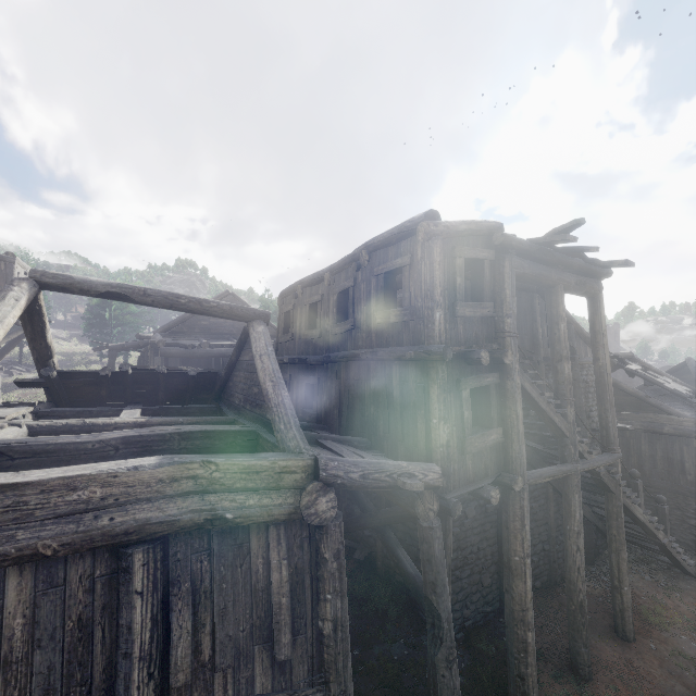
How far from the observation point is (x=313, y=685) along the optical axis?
4.72m

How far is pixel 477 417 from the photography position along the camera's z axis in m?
8.66

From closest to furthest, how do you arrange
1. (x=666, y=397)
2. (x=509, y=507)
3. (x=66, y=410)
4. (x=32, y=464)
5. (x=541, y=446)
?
(x=32, y=464), (x=509, y=507), (x=66, y=410), (x=541, y=446), (x=666, y=397)

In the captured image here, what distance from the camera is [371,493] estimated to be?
12047 millimetres

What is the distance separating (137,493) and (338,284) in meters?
7.77

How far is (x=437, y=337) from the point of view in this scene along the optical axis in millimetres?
6996

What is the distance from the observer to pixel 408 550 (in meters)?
10.4

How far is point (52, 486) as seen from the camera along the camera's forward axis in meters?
3.63

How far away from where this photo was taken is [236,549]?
4.45m

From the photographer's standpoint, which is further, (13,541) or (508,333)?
(508,333)

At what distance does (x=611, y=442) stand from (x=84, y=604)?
1234cm

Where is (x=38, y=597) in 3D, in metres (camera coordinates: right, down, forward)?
(-3.11, 2.51, 3.50)

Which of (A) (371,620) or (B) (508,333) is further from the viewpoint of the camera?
(A) (371,620)

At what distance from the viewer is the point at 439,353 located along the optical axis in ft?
21.8

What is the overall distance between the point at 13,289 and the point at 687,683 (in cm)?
1753

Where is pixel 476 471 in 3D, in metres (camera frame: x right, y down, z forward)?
(2.70, 2.59, 7.30)

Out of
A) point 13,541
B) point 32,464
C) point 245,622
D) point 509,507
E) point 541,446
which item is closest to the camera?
point 13,541

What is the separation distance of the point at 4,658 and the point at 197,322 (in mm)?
19978

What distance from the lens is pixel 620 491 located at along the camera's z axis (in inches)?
396

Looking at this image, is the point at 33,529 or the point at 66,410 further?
the point at 66,410

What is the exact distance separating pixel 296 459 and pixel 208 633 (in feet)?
7.30

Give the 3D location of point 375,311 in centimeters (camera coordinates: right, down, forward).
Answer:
(70, -91, 873)

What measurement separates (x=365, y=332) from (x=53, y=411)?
26.5ft
